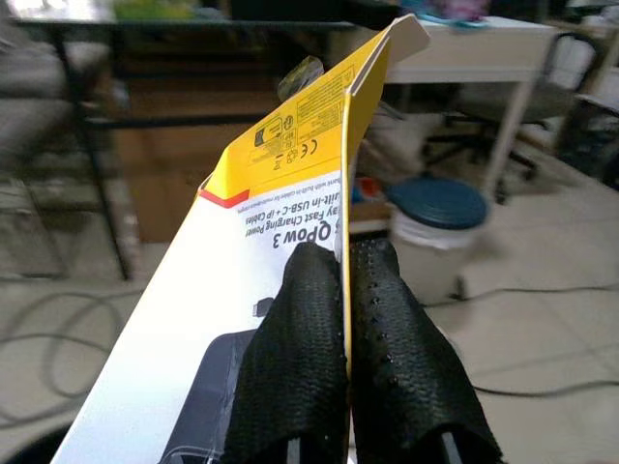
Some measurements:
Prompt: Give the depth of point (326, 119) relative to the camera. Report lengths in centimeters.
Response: 13.6 centimeters

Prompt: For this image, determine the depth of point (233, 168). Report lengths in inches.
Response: 6.9 inches

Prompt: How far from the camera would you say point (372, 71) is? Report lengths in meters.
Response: 0.115 meters

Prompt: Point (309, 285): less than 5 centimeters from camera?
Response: no

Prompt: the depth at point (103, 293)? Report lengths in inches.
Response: 44.0 inches

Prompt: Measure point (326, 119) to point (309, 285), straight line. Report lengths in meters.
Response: 0.082 meters

